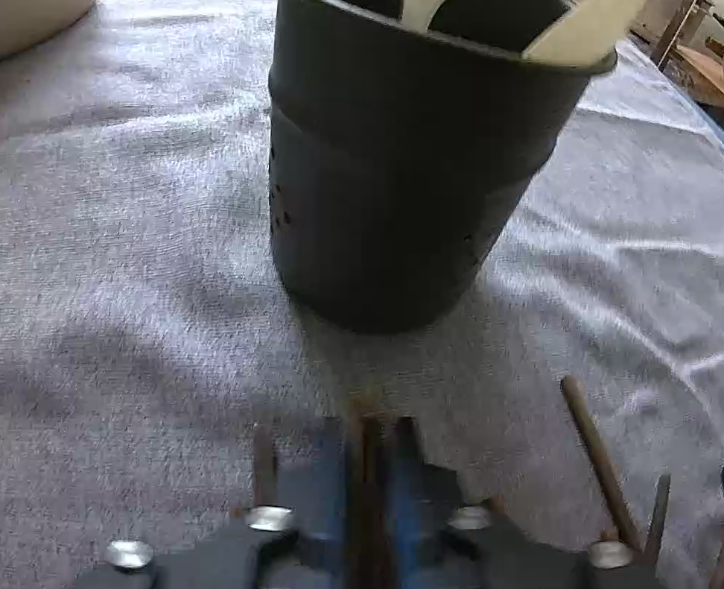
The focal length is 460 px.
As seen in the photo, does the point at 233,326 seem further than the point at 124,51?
No

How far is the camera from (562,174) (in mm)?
217

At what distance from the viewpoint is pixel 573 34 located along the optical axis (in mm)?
70

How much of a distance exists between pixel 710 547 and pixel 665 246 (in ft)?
0.500

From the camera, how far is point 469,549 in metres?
0.070

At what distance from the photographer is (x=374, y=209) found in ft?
0.344

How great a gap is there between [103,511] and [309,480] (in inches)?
2.61

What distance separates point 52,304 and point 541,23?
175 mm

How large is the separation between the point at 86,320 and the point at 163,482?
6.1 centimetres

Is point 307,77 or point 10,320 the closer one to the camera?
point 307,77

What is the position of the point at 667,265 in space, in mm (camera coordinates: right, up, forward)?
(157, 17, 197)

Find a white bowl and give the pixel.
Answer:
(12,4)

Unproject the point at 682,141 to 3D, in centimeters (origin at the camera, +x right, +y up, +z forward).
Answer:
(25.3, 12.4, 28.3)

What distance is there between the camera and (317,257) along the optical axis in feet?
0.420

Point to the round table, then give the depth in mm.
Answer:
[27, 221], 149 mm

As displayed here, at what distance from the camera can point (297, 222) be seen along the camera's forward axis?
123 mm

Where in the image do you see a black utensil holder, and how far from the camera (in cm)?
[407, 139], 8.6 cm

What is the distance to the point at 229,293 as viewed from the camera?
0.485ft

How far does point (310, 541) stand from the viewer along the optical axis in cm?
7.2

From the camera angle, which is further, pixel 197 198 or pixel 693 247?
pixel 693 247
